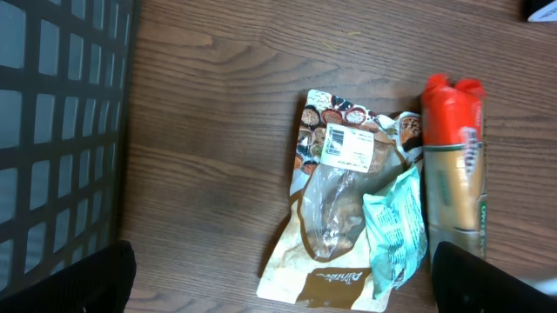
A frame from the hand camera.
The depth at the packet seen at (395, 227) is 10.8 inches.
Ignoring sideways offset, the white barcode label seen at (346, 153) is ahead of the fingertips along the tool axis by 7.0 inches.
